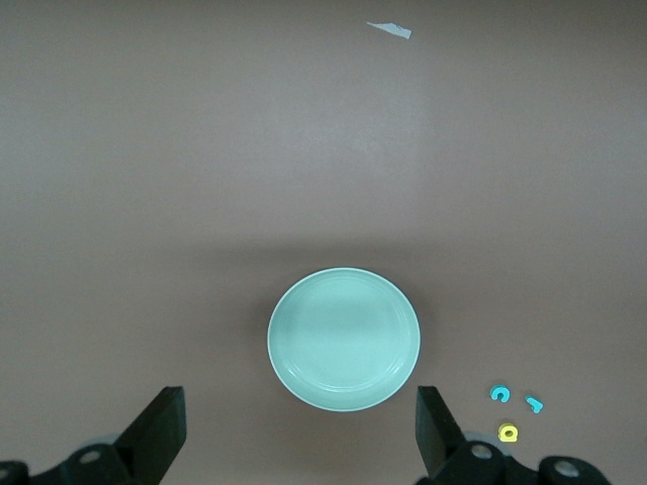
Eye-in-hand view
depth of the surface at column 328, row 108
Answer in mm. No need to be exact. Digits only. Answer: 486
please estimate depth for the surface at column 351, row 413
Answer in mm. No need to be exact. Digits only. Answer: 553
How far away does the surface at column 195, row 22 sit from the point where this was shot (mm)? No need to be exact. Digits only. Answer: 469
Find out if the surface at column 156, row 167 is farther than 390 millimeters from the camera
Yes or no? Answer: yes
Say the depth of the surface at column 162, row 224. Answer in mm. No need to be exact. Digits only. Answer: 511
